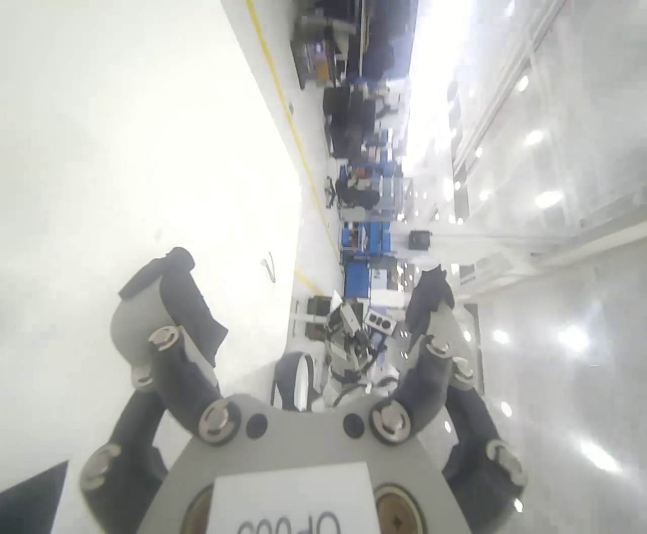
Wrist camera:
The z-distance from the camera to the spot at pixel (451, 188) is 6.27 m.
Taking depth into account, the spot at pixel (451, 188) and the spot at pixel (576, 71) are 2.76 m apart.
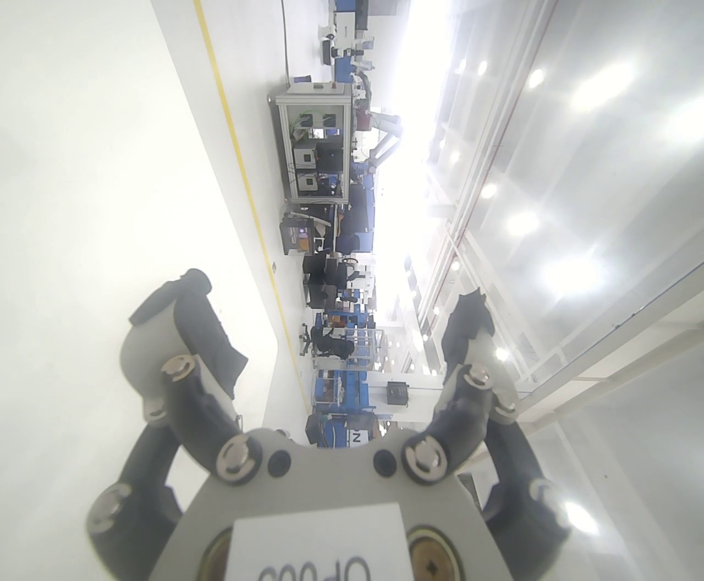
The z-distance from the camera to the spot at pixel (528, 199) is 4.90 m.
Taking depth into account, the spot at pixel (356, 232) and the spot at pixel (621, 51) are 4.36 m apart.
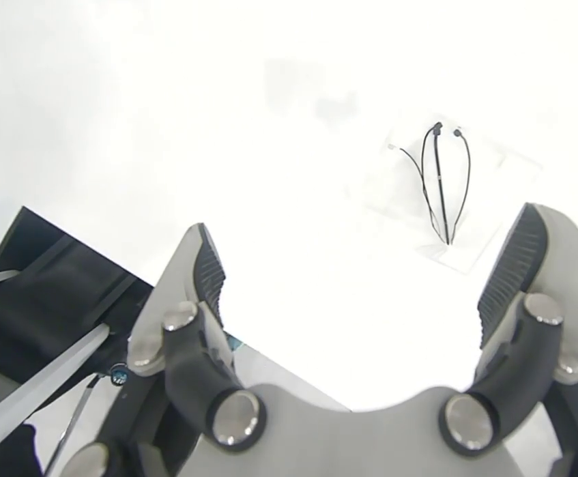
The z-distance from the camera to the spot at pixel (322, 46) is 0.20 m.
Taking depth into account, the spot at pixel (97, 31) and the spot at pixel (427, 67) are 0.23 m apart.
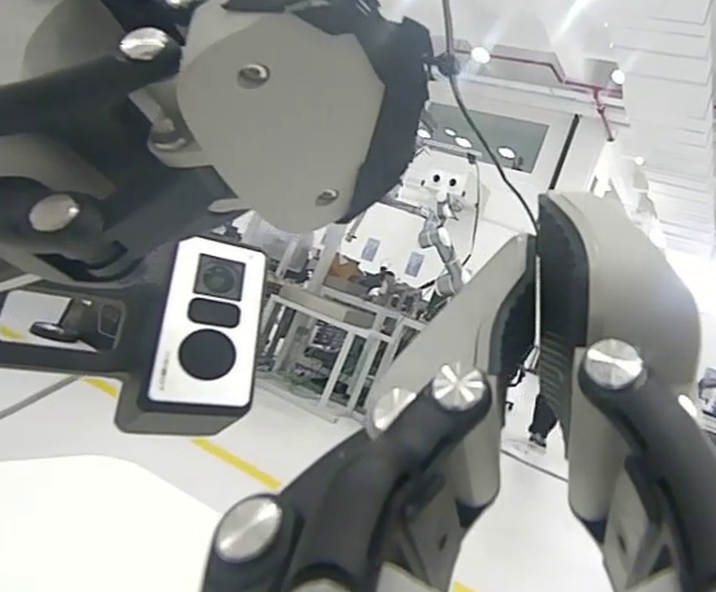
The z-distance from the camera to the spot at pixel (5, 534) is 0.67 m.
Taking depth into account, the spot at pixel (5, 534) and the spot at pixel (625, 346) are 0.70 m apart.
